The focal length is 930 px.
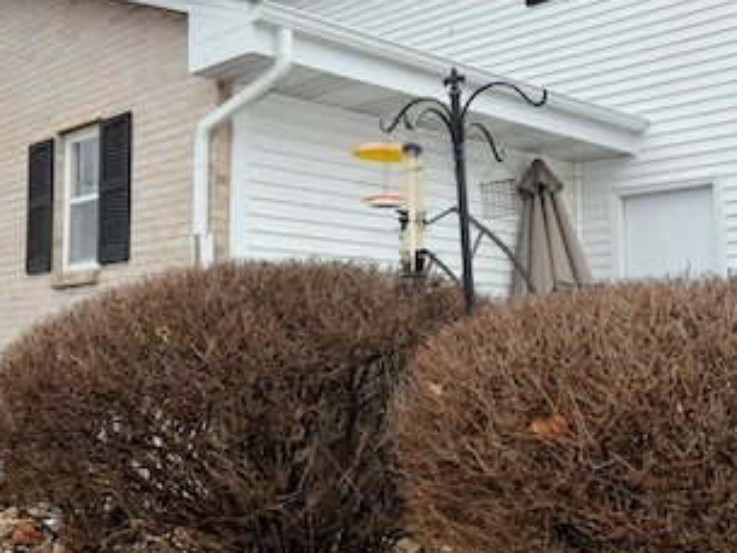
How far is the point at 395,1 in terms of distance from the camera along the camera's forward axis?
32.7 feet

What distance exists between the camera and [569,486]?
2377 mm

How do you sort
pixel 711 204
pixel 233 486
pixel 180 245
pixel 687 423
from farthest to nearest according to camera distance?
pixel 711 204 > pixel 180 245 > pixel 233 486 > pixel 687 423

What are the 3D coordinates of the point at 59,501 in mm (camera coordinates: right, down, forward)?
(-1299, 943, 3833)

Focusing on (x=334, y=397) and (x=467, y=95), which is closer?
(x=334, y=397)

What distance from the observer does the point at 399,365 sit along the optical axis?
12.9ft

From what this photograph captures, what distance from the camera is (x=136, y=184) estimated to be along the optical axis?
6650 mm

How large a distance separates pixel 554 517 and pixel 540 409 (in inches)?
11.0

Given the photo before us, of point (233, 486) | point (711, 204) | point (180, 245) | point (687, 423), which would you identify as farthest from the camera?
point (711, 204)

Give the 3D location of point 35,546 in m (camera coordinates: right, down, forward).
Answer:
(-1.78, 1.44, 4.85)

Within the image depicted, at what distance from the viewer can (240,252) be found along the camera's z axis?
5972mm

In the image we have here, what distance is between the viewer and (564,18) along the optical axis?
343 inches

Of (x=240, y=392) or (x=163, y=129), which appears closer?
(x=240, y=392)

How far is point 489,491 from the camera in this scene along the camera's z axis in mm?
2538

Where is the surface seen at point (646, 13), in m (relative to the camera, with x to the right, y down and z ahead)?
(2.42, -2.30, 8.23)

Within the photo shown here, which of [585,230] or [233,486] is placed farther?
[585,230]

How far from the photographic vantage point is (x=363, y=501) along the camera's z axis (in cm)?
385

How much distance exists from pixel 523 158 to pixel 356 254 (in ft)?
6.74

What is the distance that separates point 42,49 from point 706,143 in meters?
5.64

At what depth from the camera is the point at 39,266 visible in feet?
24.4

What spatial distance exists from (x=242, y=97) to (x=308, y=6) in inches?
219

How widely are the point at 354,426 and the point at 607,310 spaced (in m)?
1.47

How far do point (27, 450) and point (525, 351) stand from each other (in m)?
2.38
